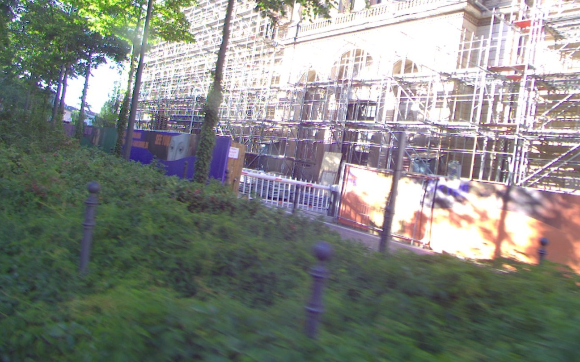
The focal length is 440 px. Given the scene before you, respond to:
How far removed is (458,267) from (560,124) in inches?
422

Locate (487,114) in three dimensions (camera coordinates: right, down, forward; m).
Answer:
(8.60, -2.80, 18.49)

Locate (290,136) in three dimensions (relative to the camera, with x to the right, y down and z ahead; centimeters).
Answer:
(8, -270, 2789)

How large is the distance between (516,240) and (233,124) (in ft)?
77.8

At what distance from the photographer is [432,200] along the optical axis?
12228 millimetres

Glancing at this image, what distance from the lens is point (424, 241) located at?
12413 millimetres

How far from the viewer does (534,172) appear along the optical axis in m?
17.3

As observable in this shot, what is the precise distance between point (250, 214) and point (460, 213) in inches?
285

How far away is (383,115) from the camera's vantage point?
2209 cm

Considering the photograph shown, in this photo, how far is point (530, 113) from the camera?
576 inches

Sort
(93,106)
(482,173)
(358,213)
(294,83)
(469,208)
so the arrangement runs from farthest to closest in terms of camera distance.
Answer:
1. (294,83)
2. (93,106)
3. (482,173)
4. (358,213)
5. (469,208)

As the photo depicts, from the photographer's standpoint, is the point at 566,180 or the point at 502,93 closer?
the point at 566,180

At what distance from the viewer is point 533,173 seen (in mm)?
17323

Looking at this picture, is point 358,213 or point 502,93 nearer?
point 358,213

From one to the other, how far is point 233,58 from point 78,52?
1668 cm

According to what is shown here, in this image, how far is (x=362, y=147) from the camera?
861 inches

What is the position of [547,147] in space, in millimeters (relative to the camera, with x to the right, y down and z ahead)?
(10373, -1270, 16953)

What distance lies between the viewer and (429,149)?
1700cm

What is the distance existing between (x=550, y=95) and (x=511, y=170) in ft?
10.4

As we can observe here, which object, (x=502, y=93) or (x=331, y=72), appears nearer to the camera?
(x=502, y=93)

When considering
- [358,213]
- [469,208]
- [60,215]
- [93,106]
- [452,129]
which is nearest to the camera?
[60,215]

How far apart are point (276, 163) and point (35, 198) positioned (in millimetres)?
22629

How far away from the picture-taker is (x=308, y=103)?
28.3m
